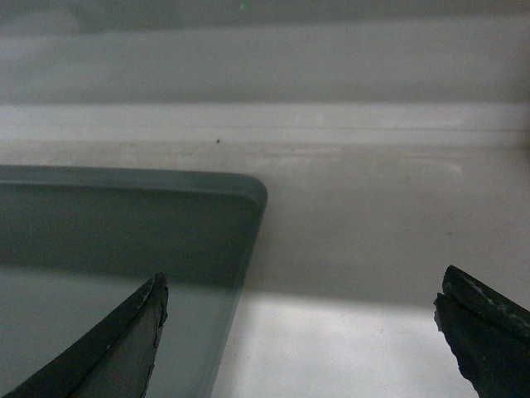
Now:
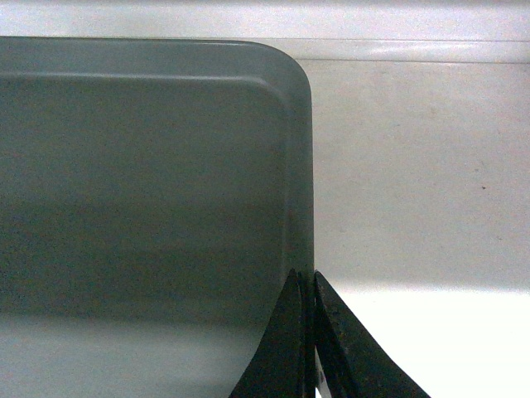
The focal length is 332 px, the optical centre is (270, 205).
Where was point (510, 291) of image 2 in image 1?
hidden
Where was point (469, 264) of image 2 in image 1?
hidden
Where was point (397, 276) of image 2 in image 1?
[373, 298]
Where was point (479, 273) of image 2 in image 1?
hidden
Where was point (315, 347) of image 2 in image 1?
on the gripper
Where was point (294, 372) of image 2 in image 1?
on the gripper
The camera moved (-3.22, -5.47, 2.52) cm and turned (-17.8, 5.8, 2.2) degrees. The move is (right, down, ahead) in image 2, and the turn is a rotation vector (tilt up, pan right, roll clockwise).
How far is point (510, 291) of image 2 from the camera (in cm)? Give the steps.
Same point in image 1: hidden, so can't triangulate
Depth ~ 19.5 cm
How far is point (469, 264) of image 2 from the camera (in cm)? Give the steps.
Same point in image 1: hidden, so can't triangulate
Depth ~ 20.5 cm
